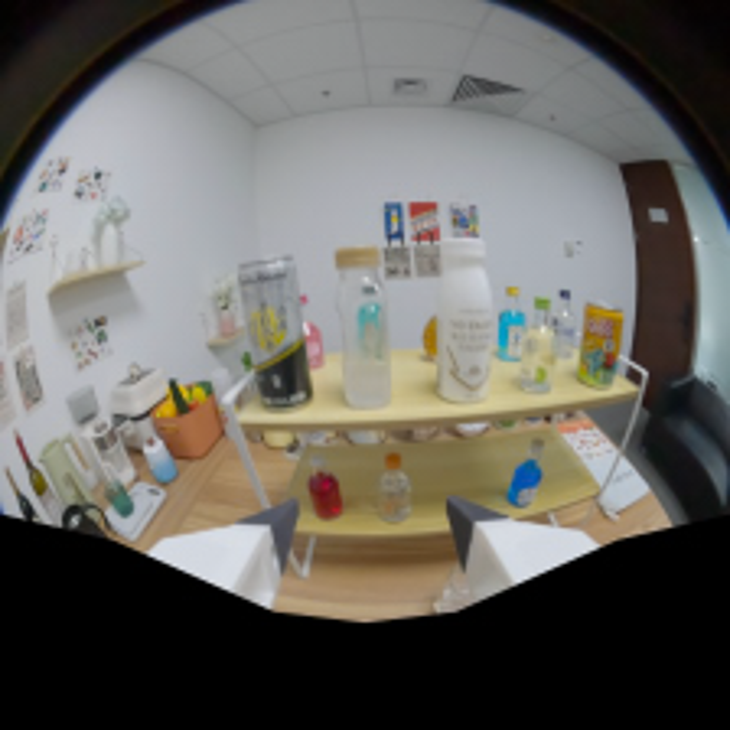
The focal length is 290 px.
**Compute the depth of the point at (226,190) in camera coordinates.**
Somewhere near 1368 mm.

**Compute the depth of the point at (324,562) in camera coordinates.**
Somewhere near 412 mm.

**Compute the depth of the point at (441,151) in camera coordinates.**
Somewhere near 1592 mm.

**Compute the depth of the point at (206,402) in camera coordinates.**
Somewhere near 715 mm.

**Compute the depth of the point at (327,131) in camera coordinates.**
Somewhere near 1577 mm.

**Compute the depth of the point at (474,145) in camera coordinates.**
Somewhere near 1540 mm.

